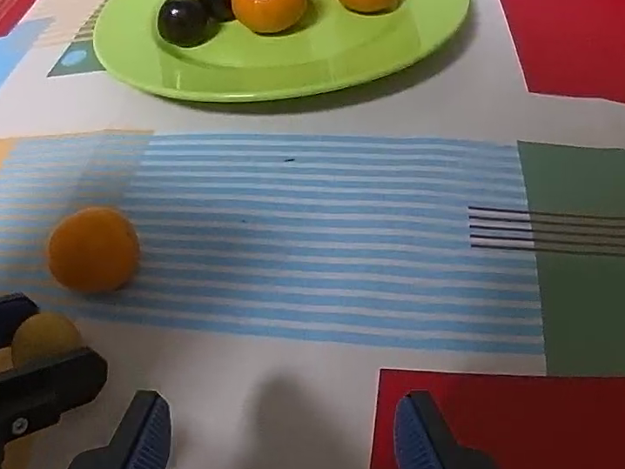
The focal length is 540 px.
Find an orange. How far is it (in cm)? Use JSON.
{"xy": [92, 246], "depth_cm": 17.6}
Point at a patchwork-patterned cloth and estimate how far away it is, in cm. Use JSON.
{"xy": [624, 231], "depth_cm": 18.1}
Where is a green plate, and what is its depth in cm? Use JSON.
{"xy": [334, 50], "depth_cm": 25.6}
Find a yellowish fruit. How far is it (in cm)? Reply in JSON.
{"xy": [44, 337], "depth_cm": 16.1}
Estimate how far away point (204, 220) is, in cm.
20.8
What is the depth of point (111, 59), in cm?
25.7
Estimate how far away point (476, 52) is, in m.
0.25
